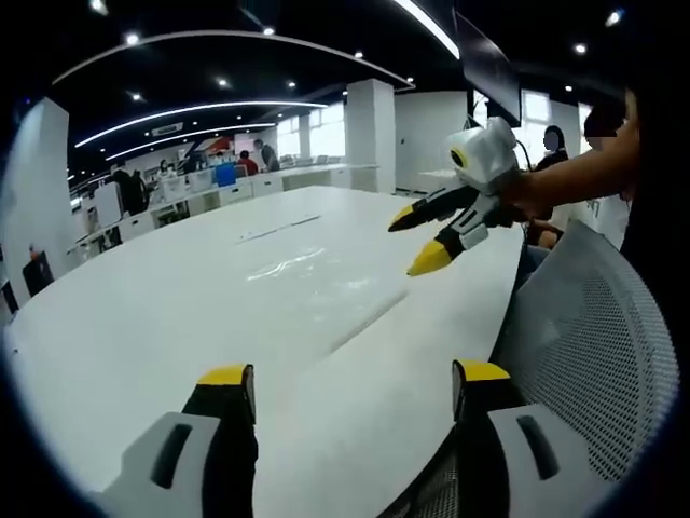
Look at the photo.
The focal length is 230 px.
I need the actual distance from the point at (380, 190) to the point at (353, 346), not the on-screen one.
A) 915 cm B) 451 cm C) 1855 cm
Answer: B)
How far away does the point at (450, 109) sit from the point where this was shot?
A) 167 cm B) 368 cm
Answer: B)
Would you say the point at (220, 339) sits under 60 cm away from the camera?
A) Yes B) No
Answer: A)
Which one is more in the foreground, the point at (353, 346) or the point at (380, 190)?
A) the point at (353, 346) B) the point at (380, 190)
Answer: A)
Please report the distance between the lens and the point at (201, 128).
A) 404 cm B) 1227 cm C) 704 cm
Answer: A)
